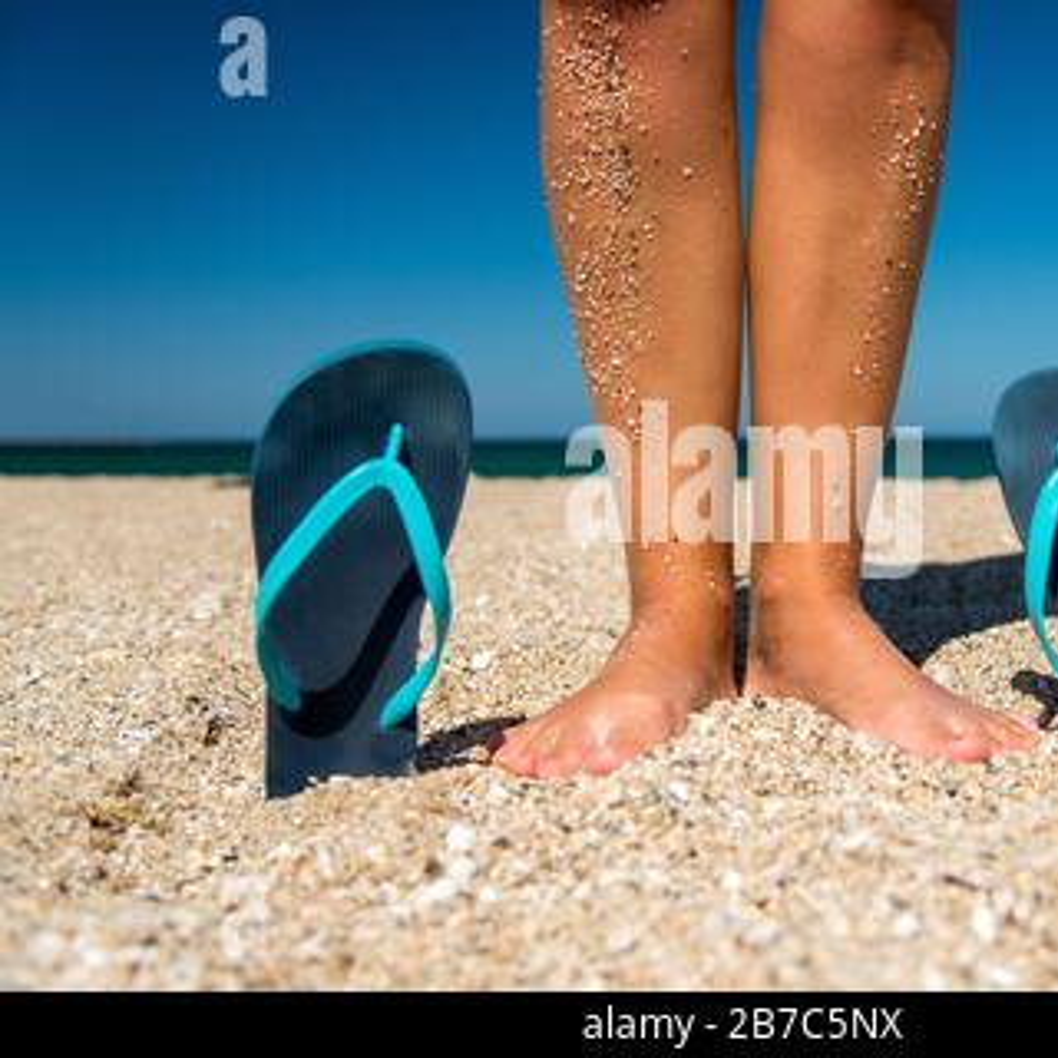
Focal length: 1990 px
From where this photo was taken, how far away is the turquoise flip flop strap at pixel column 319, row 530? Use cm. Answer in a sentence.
As far as I can tell, the turquoise flip flop strap at pixel column 319, row 530 is 89.6cm from the camera.
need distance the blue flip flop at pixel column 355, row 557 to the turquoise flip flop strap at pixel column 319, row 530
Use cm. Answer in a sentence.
The distance from the blue flip flop at pixel column 355, row 557 to the turquoise flip flop strap at pixel column 319, row 530 is 4.3cm.
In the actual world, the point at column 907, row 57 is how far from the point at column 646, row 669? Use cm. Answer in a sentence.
The point at column 646, row 669 lies at a distance from the point at column 907, row 57 of about 29.7cm.
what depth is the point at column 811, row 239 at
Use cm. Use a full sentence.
The distance from the camera to the point at column 811, row 239 comes out to 88.6cm.
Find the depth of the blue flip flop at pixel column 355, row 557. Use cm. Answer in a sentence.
In camera coordinates, the blue flip flop at pixel column 355, row 557 has a depth of 93.6cm.
